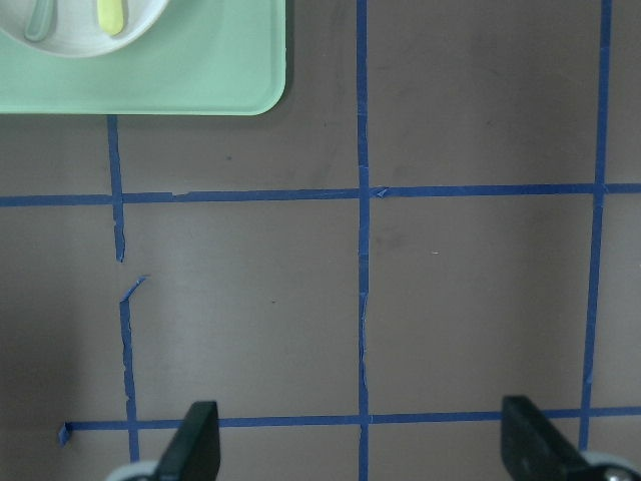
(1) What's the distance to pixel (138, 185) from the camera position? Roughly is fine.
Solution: 46 cm
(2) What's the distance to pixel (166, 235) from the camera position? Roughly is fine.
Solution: 46 cm
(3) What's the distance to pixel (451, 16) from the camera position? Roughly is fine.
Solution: 44 cm
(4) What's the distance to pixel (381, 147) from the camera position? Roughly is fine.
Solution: 46 cm
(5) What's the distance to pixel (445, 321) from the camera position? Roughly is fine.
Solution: 48 cm
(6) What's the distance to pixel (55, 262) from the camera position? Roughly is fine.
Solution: 46 cm
